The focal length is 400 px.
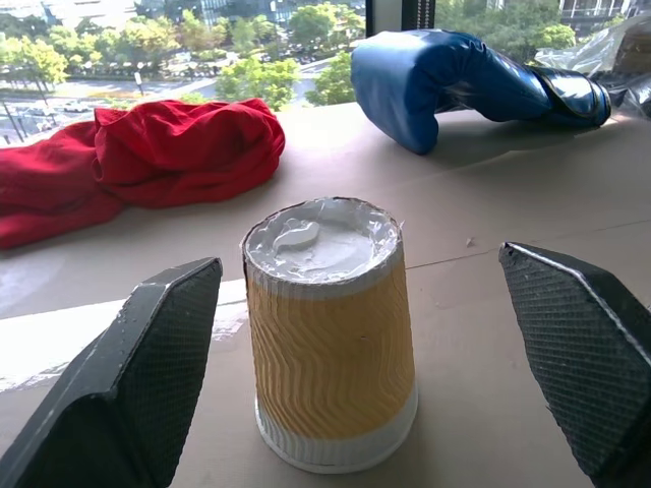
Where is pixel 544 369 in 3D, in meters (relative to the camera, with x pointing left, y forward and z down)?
(-0.045, 0.081, 0.025)

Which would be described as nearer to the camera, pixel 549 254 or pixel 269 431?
pixel 549 254

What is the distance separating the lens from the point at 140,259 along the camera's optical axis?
11.19 inches

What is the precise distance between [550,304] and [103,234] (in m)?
0.33

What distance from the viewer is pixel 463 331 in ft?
0.65

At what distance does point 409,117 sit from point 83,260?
289mm

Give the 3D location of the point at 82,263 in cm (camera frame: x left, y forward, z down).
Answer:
(17.3, 28.3, 1.2)

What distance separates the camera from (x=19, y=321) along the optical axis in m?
0.23

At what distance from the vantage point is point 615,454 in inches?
2.40

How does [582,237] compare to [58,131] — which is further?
[58,131]

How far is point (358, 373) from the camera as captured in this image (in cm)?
12.8

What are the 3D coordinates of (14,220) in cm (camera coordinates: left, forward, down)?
(24.2, 30.8, -2.2)

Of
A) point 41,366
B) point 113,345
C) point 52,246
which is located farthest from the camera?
point 52,246

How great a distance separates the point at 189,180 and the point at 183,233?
5.6cm

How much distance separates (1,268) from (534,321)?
341 mm

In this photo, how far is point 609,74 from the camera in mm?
505

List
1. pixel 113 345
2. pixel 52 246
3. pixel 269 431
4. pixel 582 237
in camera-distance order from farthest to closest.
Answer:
1. pixel 52 246
2. pixel 582 237
3. pixel 269 431
4. pixel 113 345

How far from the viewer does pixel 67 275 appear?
273 mm

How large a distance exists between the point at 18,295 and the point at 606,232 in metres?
0.39

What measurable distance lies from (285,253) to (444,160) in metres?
0.31

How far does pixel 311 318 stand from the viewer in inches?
4.63

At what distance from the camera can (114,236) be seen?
12.43 inches

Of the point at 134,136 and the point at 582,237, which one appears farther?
the point at 134,136
